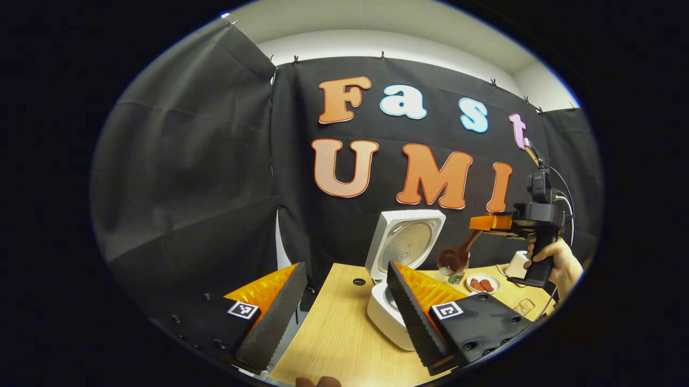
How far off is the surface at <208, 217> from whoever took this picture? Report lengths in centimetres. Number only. 44
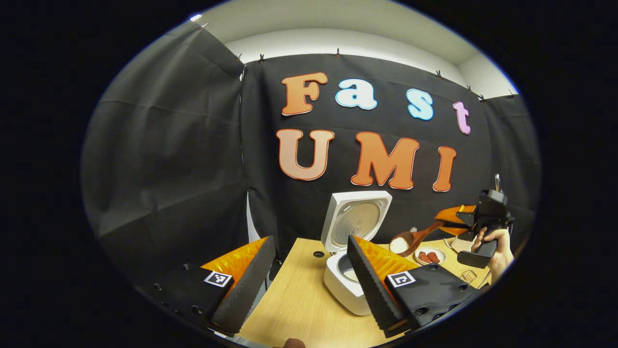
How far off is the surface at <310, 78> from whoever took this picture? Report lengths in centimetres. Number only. 75
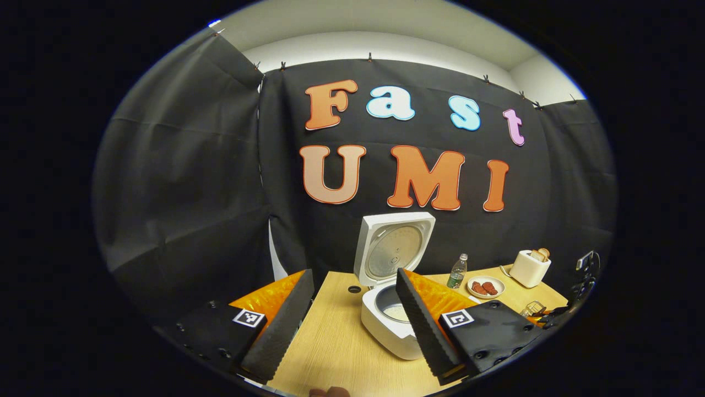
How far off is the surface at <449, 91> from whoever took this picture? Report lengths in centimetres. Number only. 66
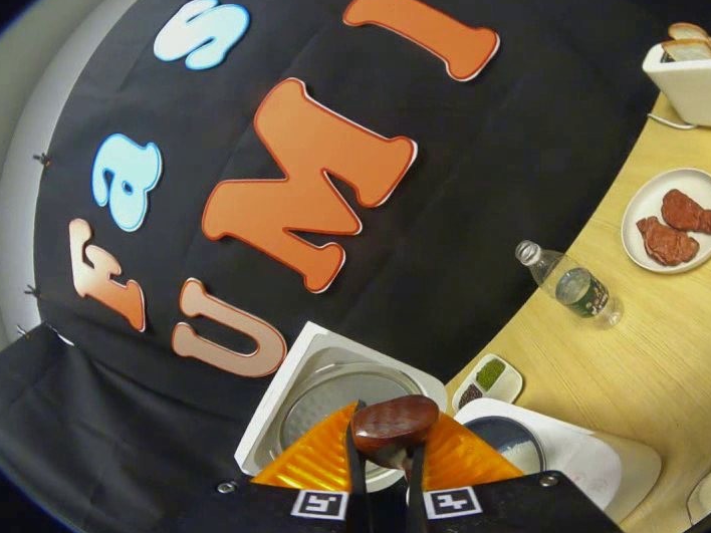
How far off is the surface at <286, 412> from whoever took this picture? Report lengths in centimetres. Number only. 29
